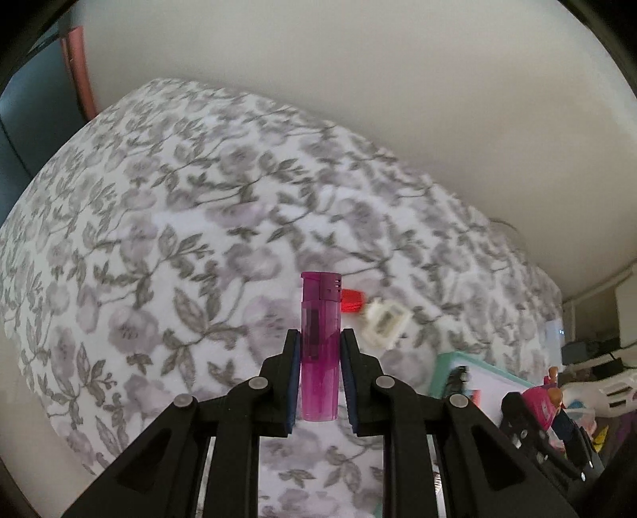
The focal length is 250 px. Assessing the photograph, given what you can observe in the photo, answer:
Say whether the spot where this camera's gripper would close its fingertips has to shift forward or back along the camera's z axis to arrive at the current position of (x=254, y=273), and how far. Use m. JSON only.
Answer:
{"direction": "forward", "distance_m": 0.139}

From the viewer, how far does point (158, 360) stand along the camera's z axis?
8.20 inches

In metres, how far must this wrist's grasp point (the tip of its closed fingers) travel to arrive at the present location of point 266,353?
0.129

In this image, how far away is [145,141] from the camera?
319 mm

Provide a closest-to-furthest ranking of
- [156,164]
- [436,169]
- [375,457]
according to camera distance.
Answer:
1. [375,457]
2. [156,164]
3. [436,169]

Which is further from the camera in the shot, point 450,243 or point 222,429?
point 450,243

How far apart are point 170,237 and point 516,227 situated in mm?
637

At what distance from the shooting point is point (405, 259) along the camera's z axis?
0.316 meters

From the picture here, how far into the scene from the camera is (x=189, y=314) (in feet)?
0.773

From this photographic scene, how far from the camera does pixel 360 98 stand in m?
0.369

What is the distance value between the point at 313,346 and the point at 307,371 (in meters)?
0.014

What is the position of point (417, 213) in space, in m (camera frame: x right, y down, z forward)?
(0.158, -0.095, 0.355)

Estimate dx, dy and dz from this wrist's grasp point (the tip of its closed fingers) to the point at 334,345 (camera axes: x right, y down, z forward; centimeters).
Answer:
(0.9, 0.1, -1.2)

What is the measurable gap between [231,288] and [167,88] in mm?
588

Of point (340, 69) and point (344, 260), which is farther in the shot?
point (340, 69)

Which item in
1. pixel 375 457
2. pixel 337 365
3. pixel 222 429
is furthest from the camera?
pixel 375 457

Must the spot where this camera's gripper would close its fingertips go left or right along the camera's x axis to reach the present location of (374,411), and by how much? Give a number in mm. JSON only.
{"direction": "right", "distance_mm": 18}

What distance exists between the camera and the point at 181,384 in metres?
0.206

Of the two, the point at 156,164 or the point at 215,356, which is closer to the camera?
the point at 215,356

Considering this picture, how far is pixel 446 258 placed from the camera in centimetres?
33.2

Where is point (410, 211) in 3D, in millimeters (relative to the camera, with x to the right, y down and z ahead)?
(145, -97, 353)

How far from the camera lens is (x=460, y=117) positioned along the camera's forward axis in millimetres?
309

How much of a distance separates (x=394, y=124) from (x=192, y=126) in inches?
14.92

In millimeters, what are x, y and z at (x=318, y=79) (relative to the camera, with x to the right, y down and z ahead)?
(2, -377, 366)

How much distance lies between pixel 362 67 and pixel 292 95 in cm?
16.4

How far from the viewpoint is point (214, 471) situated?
4.0 centimetres

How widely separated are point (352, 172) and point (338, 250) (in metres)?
0.150
